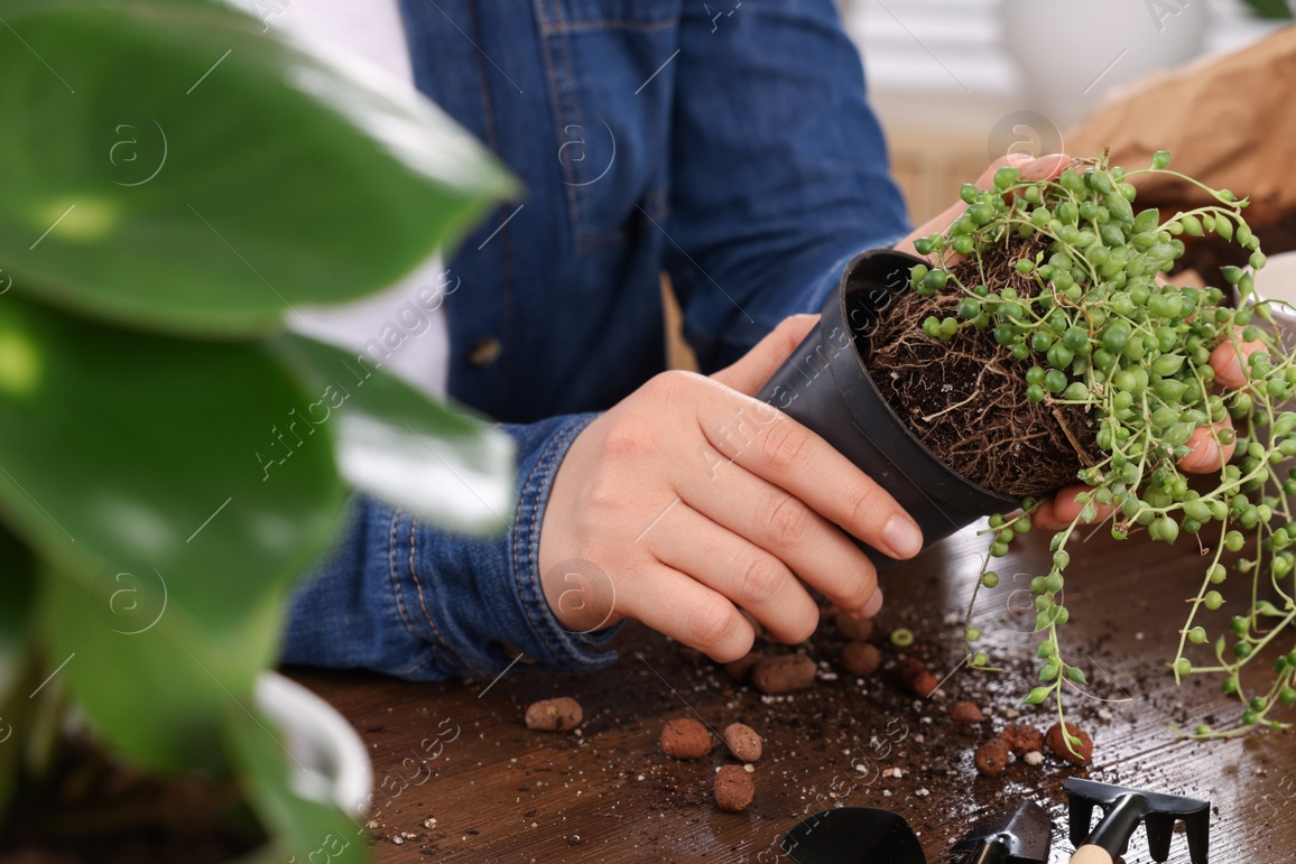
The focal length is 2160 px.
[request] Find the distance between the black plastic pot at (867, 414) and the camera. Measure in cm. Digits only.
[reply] 73.6
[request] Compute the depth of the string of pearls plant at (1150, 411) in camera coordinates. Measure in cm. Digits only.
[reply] 71.7
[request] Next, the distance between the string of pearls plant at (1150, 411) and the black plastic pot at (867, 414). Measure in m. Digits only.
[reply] 0.096
